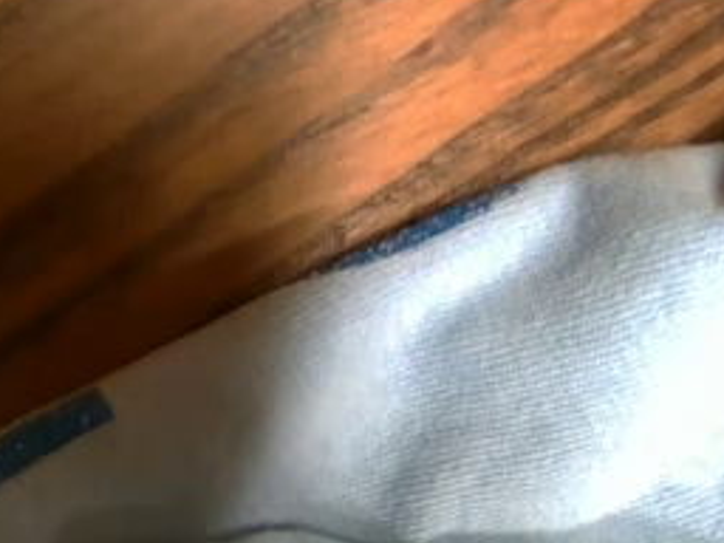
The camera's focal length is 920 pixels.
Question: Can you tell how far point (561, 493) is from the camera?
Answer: 103 millimeters

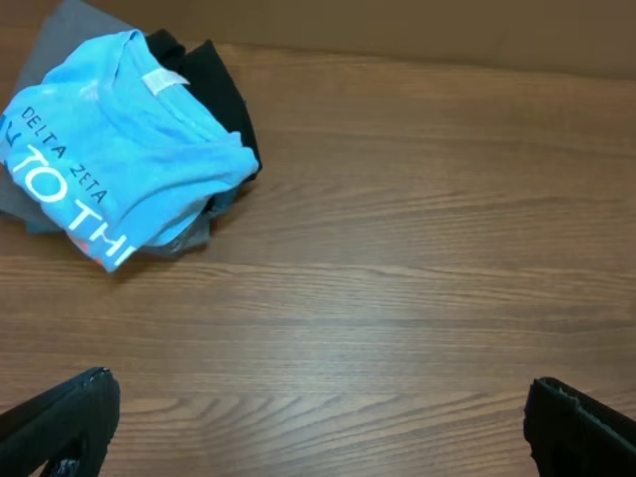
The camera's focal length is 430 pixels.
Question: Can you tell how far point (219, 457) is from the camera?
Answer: 464 millimeters

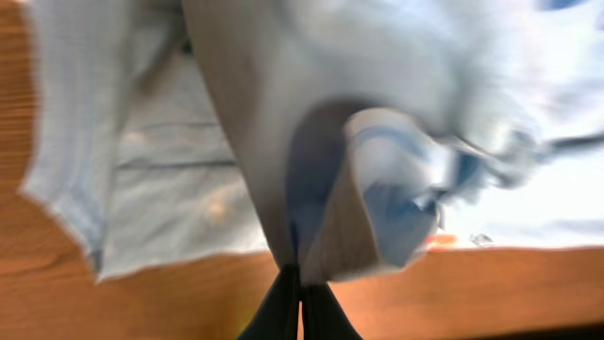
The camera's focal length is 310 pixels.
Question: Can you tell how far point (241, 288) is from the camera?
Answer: 253 millimeters

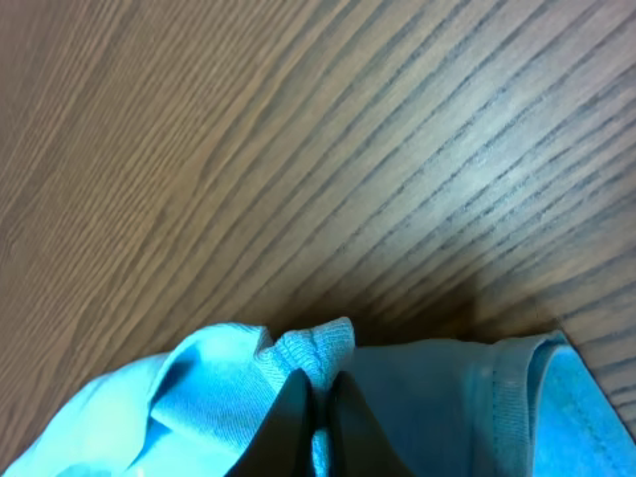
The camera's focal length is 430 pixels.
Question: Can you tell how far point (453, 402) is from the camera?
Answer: 137 millimeters

